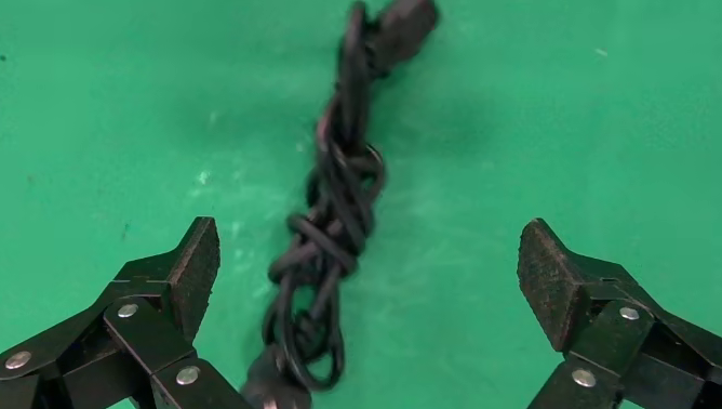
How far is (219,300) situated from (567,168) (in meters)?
0.193

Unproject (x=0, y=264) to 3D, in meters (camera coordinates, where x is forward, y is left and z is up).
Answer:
(0.237, 0.190, -0.032)

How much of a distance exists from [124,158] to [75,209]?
0.126ft

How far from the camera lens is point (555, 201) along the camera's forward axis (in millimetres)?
247

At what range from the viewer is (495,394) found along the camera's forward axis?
0.864ft

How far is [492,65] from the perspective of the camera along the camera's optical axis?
9.16 inches

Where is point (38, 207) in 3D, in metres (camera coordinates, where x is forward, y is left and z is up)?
(0.233, 0.166, -0.001)

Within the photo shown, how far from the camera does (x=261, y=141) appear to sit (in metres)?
0.234

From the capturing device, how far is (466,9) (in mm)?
226

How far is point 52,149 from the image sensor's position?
0.228 metres

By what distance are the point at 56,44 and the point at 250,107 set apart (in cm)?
9.7

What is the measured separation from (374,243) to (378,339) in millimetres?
53

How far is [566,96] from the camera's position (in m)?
0.237

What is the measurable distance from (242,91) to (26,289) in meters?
0.158

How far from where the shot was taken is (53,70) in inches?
8.73

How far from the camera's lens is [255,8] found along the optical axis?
8.75 inches

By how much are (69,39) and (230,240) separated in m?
0.124

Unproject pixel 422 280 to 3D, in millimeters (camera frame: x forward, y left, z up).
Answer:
(250, -32, -40)
